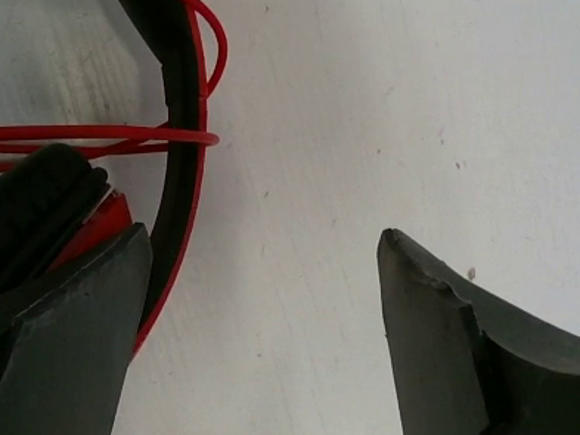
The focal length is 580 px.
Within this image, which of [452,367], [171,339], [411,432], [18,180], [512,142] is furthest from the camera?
[512,142]

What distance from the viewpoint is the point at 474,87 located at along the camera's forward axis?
0.264 m

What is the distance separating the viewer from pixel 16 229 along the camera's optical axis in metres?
0.135

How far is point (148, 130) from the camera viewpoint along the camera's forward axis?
189 mm

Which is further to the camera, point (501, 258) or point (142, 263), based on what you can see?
point (501, 258)

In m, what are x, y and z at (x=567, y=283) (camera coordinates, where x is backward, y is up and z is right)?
(-0.316, -0.036, 0.151)

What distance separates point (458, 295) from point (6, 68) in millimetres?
159

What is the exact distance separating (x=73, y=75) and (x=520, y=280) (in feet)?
0.769

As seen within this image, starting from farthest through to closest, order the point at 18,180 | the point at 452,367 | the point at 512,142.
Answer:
1. the point at 512,142
2. the point at 18,180
3. the point at 452,367

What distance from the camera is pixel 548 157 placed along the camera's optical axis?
0.292 metres

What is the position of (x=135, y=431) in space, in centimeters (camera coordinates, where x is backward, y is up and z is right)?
(-22.6, -8.2, -5.9)

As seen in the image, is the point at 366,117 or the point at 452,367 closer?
the point at 452,367

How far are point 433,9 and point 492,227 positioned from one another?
0.109 m

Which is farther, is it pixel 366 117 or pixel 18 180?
pixel 366 117

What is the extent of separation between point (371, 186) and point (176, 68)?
10.3 cm

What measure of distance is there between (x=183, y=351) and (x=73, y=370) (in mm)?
130

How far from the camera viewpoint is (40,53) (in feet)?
0.611

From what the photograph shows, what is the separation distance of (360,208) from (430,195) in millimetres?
37

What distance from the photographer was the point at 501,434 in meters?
0.070

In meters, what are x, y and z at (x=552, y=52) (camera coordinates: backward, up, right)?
(-0.281, 0.082, 0.130)

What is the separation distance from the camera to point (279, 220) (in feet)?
0.770

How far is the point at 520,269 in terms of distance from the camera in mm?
298

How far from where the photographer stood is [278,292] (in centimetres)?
24.1
